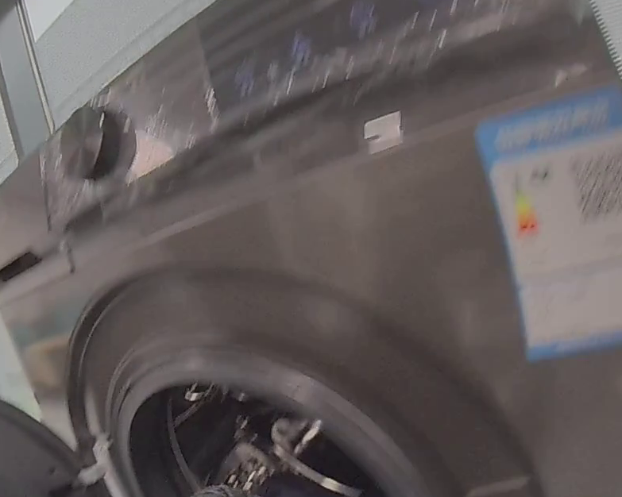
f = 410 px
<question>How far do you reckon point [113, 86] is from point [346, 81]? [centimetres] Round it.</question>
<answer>About 17 cm</answer>
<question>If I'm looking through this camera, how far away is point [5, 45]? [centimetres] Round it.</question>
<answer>About 125 cm</answer>
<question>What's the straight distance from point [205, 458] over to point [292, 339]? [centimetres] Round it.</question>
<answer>About 37 cm</answer>
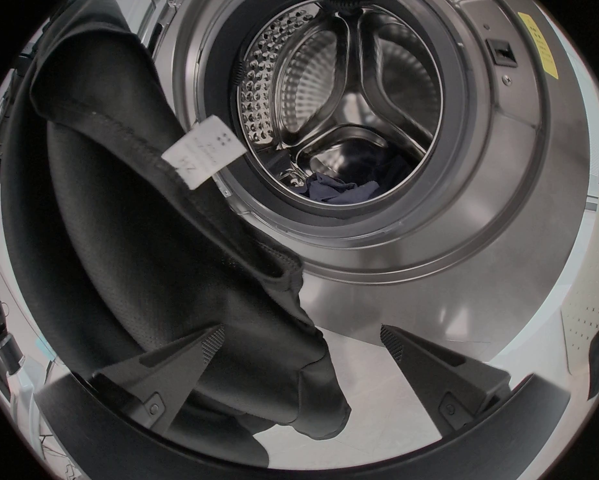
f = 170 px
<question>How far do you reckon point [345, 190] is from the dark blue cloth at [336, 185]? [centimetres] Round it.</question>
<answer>About 2 cm</answer>
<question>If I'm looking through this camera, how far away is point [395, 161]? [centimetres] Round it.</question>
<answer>About 33 cm</answer>
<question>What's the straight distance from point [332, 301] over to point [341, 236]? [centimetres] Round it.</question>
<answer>About 16 cm</answer>
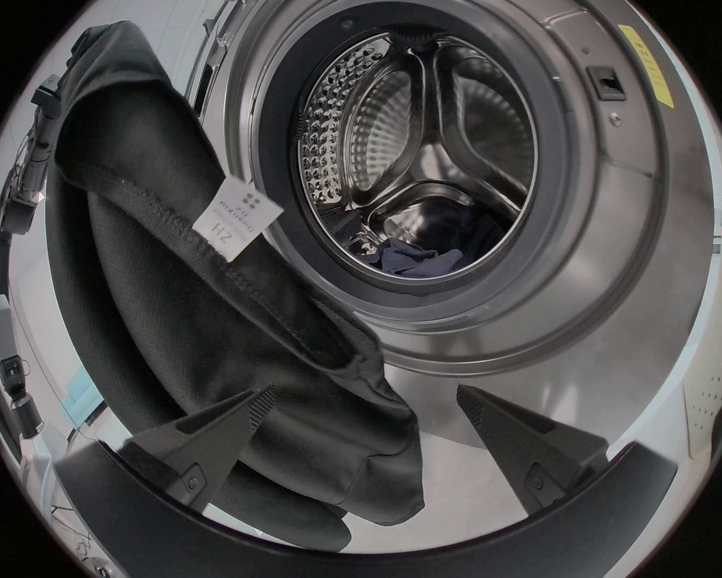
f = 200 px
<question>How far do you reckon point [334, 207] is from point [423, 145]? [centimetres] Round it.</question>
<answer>About 26 cm</answer>
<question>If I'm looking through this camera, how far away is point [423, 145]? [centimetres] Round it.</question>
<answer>About 32 cm</answer>
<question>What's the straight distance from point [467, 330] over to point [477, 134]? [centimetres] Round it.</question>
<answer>About 35 cm</answer>
